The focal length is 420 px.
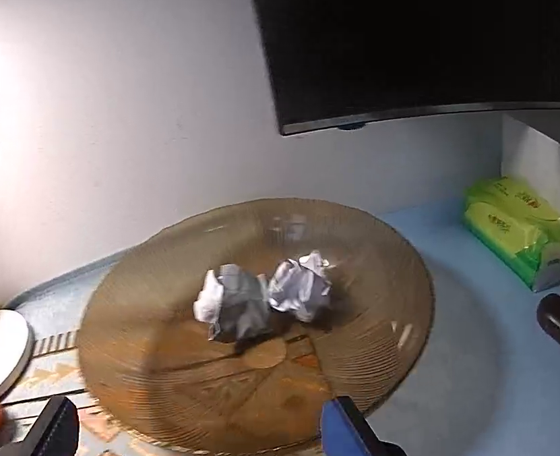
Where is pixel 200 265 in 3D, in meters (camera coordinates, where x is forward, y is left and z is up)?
(0.404, 0.078, -0.037)

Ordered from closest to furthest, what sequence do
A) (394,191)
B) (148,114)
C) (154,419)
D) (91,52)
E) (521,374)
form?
(154,419)
(521,374)
(91,52)
(148,114)
(394,191)

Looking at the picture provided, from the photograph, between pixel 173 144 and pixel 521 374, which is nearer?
pixel 521 374

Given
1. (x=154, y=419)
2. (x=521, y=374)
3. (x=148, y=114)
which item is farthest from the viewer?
(x=148, y=114)

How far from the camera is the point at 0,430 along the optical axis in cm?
27.9

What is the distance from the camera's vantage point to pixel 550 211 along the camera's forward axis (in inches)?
14.77

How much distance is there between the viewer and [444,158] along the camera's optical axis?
0.500 metres

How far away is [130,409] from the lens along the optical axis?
0.247m

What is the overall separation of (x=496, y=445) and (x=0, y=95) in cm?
53.2

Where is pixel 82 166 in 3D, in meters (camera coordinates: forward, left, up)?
(0.396, 0.202, 0.070)

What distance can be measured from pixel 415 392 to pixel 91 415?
0.267 meters

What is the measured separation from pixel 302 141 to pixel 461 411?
308 mm

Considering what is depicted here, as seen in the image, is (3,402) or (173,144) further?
(173,144)

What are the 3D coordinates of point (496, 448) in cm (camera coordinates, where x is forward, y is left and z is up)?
(24.0, -16.6, -14.6)

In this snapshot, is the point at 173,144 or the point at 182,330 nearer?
the point at 182,330

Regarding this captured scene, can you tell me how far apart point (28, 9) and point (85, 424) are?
391mm

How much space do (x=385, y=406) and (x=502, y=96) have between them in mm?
300

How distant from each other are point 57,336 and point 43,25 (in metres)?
0.326

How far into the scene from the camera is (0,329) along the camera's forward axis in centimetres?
37.8

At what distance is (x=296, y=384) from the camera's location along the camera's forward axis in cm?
30.9

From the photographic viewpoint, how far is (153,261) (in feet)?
1.250

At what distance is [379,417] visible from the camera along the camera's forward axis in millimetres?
277

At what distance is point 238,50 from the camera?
0.387m
